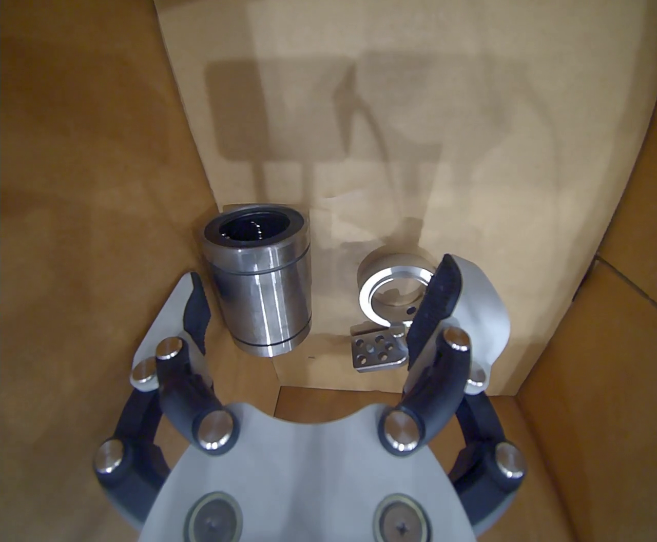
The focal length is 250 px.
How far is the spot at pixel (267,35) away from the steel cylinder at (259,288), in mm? Roughly 107 mm
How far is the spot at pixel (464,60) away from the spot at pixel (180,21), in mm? Roughly 120 mm
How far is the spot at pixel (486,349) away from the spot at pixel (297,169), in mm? Roughly 111 mm
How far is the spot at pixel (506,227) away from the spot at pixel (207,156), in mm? Roughly 165 mm
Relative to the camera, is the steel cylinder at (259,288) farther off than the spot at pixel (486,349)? Yep
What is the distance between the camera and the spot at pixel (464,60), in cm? Roughly 9.2 cm
